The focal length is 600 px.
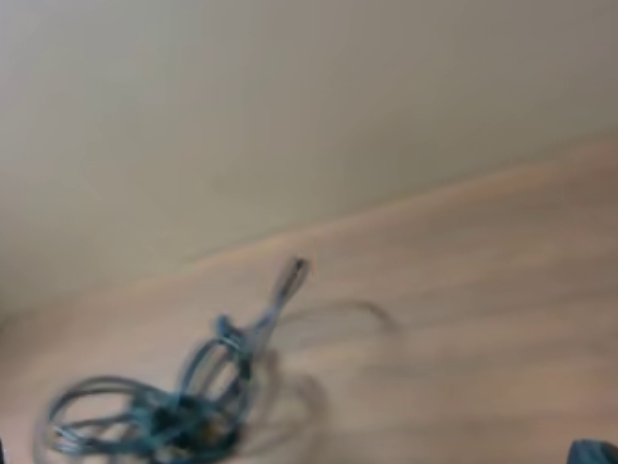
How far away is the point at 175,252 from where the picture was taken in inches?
32.32

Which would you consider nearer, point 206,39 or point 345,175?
point 206,39

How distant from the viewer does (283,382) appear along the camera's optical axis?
47.4cm

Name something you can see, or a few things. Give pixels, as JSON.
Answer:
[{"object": "cables", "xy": [160, 417]}]

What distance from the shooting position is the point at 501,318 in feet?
1.38

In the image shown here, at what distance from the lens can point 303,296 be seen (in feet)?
1.91

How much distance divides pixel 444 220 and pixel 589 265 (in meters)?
0.17

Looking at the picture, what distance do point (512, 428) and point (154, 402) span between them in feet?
0.95

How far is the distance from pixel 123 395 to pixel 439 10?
0.47m

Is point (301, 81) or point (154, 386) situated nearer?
point (154, 386)

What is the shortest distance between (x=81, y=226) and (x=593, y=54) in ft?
2.21

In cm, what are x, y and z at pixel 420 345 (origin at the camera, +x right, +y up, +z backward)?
(8.2, -8.3, -43.5)

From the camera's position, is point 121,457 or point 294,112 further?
point 294,112

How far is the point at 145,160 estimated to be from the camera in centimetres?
74.9

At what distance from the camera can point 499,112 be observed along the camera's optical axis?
0.59 m

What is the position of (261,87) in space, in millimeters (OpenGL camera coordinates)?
(-52, 156, -647)

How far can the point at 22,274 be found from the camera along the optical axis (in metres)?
0.95

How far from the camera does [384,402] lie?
15.88 inches
